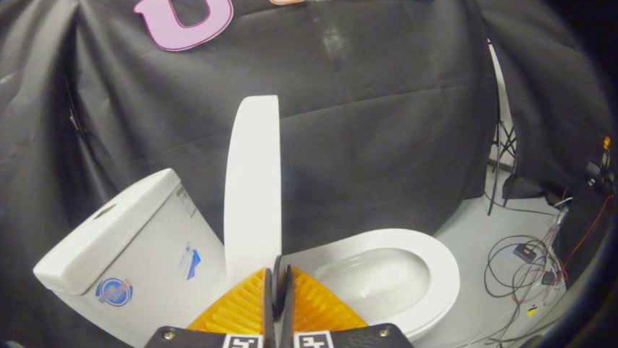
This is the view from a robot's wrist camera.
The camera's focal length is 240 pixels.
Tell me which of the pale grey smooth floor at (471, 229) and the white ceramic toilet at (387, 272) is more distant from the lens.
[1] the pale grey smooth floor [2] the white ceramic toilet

1

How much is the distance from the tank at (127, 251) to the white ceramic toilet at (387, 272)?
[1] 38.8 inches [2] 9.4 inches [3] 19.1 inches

3

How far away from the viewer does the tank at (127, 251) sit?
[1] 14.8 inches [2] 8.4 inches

2

